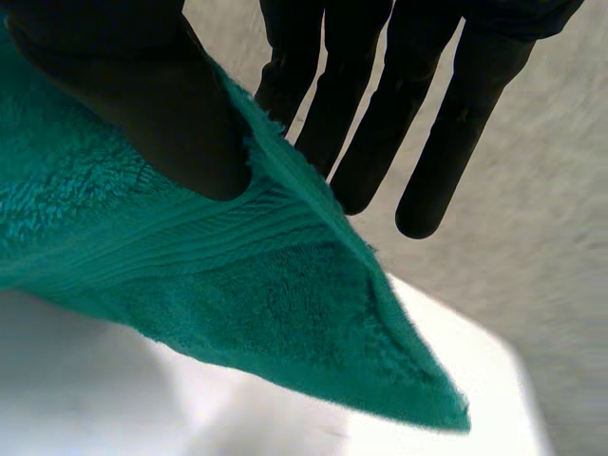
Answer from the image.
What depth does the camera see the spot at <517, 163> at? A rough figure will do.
55 centimetres from the camera.

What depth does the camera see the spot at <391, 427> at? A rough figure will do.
37 centimetres from the camera.

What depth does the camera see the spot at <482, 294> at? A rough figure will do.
65 centimetres from the camera.

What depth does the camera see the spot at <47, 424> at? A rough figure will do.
25 centimetres from the camera.

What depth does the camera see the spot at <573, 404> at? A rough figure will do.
65 centimetres from the camera.

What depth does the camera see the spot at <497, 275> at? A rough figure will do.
63 centimetres from the camera.

